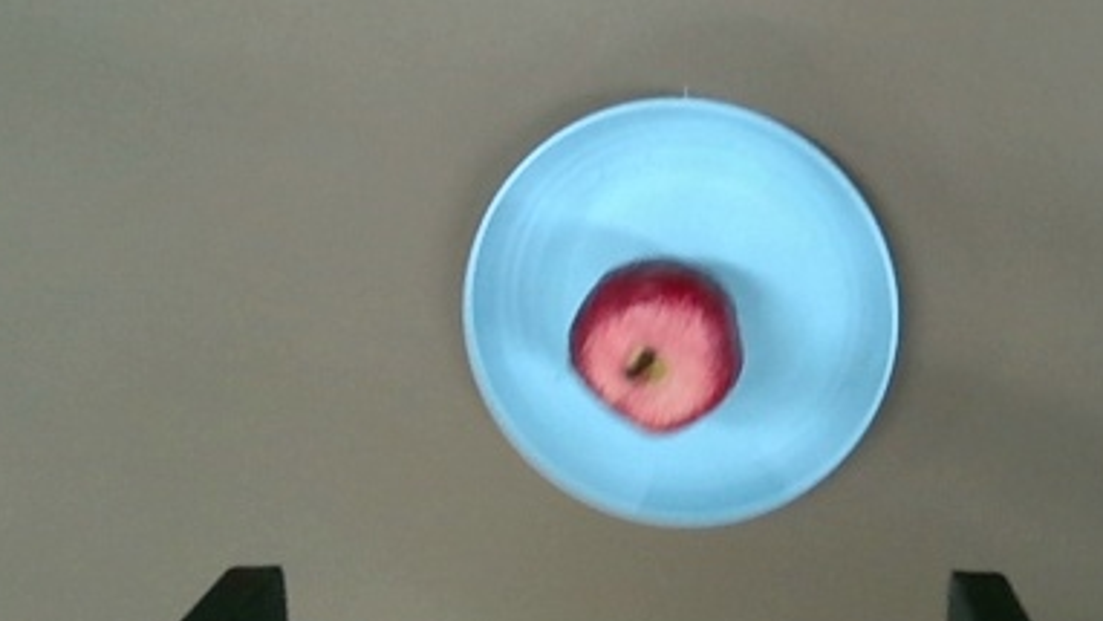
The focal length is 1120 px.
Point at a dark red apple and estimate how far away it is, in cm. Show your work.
Location: (656, 348)
Opposite edges: (592, 291), (726, 391)
Apparent span = √((726 - 592)² + (391 - 291)²) = 167 px
Actual span ≈ 6.8 cm
Depth = focal length × actual span / apparent span = 1120 × 6.8 / 167 = 45.6 cm
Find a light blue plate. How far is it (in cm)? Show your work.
Location: (708, 186)
Opposite edges: (463, 311), (896, 311)
Apparent span = 896 - 463 = 433 px
Actual span ≈ 19.9 cm
Depth = focal length × actual span / apparent span = 1120 × 19.9 / 433 = 51.5 cm
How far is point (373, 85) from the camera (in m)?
0.533
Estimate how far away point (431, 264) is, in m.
0.546
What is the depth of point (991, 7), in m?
0.494
